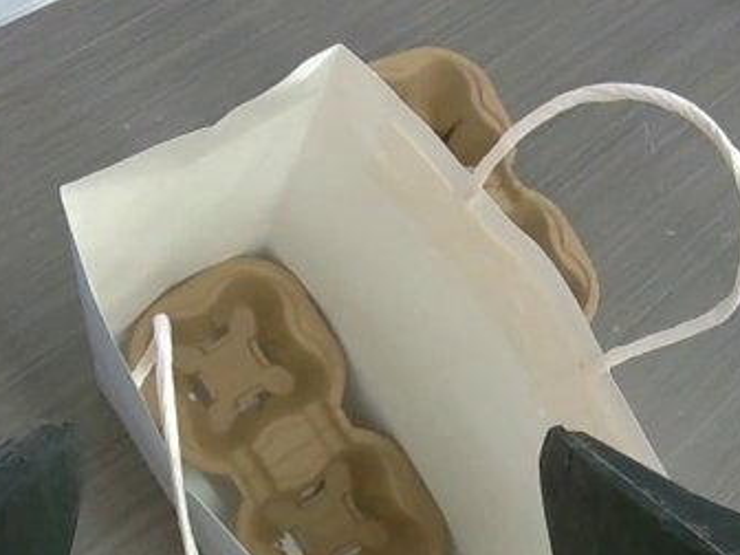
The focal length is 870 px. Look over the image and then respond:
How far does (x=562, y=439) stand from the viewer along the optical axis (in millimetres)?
140

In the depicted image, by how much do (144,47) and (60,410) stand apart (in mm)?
261

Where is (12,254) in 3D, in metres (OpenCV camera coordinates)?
(-0.221, -0.014, 0.524)

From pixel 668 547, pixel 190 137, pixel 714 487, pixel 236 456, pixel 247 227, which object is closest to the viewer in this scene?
pixel 668 547

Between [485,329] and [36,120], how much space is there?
1.183 feet

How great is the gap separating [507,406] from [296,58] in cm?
35.9

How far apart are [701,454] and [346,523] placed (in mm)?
268

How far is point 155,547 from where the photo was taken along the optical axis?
1.587 ft

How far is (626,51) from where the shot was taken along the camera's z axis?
0.715 metres

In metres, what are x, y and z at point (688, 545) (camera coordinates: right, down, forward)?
(0.034, 0.028, 0.091)

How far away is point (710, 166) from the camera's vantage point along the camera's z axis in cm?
69.4

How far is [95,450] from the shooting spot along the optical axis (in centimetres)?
49.5

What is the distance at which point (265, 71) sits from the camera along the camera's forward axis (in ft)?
2.035

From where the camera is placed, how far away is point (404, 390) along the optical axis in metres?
0.449

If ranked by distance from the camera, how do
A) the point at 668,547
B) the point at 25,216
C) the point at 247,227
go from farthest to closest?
the point at 25,216, the point at 247,227, the point at 668,547

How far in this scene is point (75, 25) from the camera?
23.40 inches

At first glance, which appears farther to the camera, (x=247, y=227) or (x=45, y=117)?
(x=45, y=117)

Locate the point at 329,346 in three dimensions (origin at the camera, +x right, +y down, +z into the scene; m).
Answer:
(-0.023, 0.039, 0.480)

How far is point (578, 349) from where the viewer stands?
0.303 meters

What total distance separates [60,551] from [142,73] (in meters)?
0.507

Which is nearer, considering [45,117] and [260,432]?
[260,432]

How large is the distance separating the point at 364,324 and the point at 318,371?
5.0 cm

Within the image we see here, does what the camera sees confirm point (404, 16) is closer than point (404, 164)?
No
